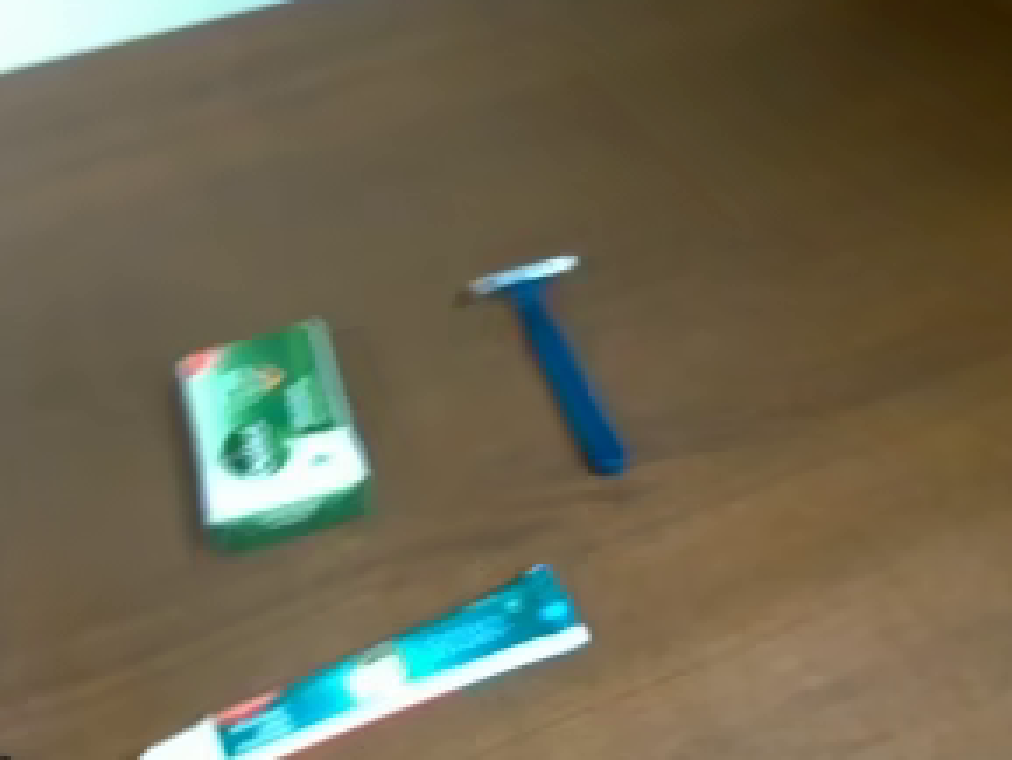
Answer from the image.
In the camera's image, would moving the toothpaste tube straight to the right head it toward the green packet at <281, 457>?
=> no
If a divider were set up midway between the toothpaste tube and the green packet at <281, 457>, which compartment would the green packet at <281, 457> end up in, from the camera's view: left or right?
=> left
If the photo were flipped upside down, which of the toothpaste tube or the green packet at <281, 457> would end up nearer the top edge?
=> the toothpaste tube
